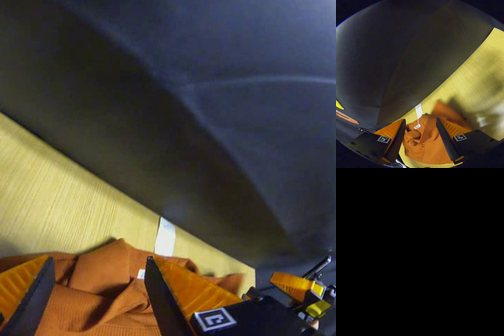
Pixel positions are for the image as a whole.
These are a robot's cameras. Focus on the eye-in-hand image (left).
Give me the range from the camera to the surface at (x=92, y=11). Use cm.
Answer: About 12.1 centimeters.
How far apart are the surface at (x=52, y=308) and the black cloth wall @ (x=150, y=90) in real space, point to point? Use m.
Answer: About 0.276 meters.
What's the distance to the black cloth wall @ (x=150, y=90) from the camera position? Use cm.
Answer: About 18.6 centimeters.
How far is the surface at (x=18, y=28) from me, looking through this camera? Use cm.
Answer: About 12.8 centimeters.
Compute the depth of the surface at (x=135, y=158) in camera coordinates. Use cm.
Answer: About 27.6 centimeters.
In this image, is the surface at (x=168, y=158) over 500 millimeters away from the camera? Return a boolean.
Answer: False
